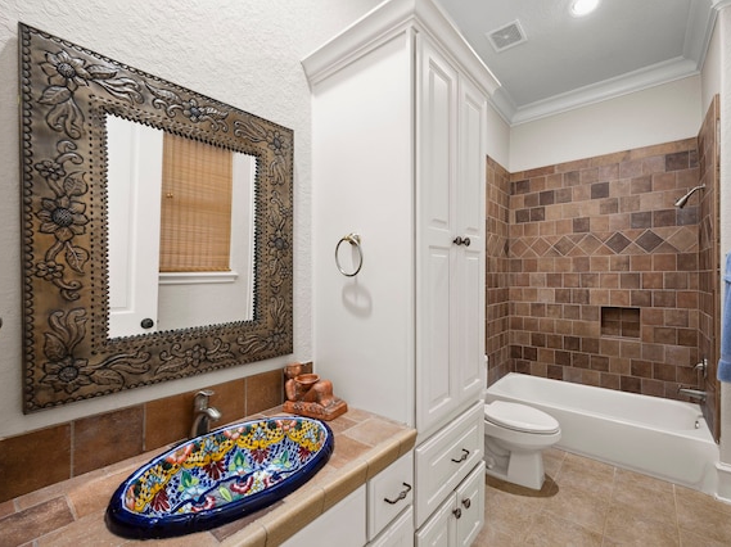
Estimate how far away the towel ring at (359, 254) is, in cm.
126.0
